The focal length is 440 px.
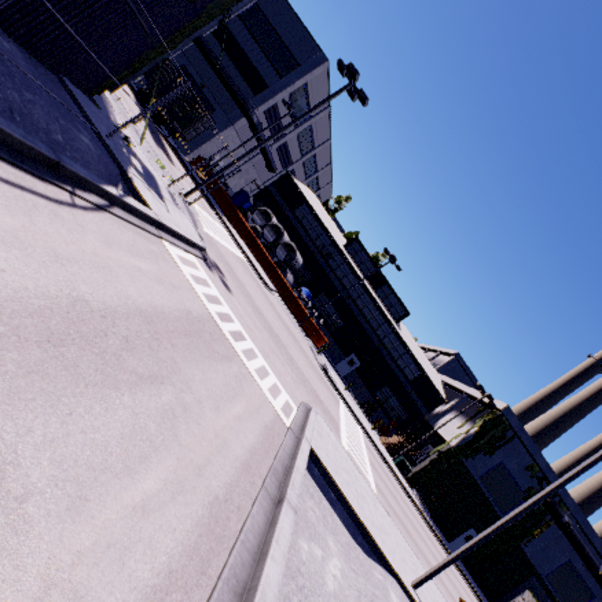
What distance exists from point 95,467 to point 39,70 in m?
11.8

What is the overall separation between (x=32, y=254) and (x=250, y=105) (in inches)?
1447

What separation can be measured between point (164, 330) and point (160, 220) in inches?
218

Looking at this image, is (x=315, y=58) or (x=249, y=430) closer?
(x=249, y=430)

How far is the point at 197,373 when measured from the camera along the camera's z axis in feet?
28.5

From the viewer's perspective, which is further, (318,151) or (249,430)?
(318,151)

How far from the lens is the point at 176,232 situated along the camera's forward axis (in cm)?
1446

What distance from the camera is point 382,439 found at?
3932cm

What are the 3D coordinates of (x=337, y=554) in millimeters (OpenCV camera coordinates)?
(862, 5864, 9925)

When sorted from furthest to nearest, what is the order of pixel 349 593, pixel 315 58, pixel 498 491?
1. pixel 315 58
2. pixel 498 491
3. pixel 349 593

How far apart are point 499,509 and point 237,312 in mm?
32313

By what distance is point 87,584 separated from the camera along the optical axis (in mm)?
3498

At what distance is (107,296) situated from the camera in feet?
23.9

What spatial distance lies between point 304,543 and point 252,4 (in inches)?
1730

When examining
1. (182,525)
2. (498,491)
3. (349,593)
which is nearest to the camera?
(182,525)

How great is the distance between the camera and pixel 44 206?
734 cm

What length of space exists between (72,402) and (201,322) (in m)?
6.52

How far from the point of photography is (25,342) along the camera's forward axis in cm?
475

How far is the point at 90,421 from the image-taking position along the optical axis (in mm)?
4840

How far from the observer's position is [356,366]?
4838cm

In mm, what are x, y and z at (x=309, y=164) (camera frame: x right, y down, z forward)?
(1382, -17999, 58912)

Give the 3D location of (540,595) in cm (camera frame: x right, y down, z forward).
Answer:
(2051, 2520, 3527)

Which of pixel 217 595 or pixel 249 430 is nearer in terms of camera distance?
pixel 217 595
